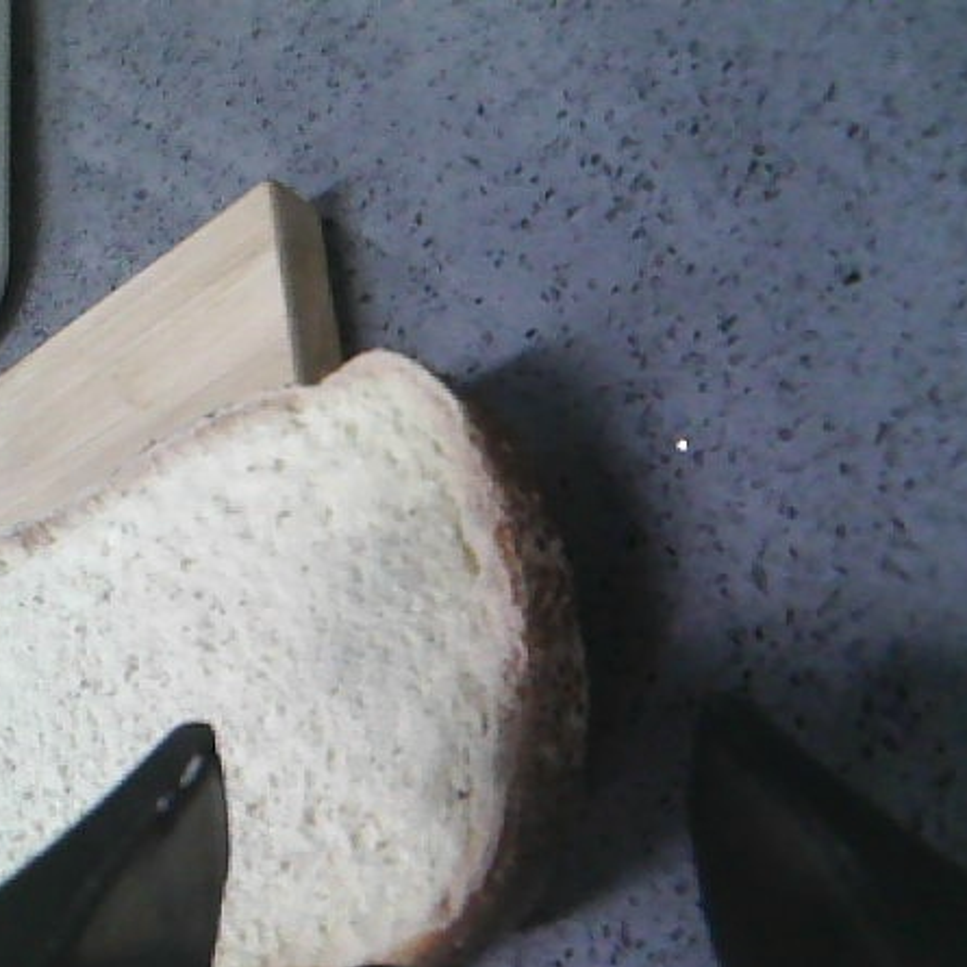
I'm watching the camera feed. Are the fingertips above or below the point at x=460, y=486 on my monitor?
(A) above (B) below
B
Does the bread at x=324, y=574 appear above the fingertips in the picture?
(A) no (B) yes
B
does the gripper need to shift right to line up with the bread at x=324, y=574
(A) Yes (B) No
B
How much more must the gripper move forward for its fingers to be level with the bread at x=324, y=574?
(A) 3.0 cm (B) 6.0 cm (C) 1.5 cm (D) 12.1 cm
B
